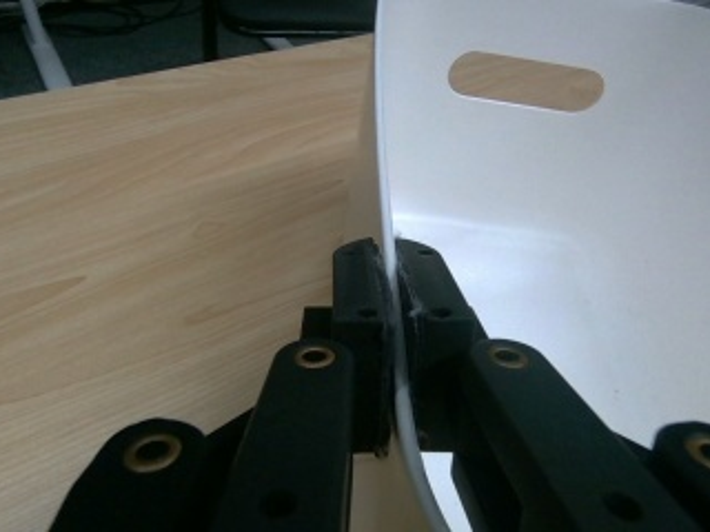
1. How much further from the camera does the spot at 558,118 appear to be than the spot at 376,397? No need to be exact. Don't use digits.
eight inches
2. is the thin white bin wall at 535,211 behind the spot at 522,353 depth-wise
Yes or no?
yes
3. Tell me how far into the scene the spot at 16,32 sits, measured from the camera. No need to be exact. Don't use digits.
sixty-one inches
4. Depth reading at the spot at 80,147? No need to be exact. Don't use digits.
thirteen inches
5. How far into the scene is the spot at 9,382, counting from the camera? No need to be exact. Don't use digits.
eight inches
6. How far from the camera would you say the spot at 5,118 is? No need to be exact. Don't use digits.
thirteen inches
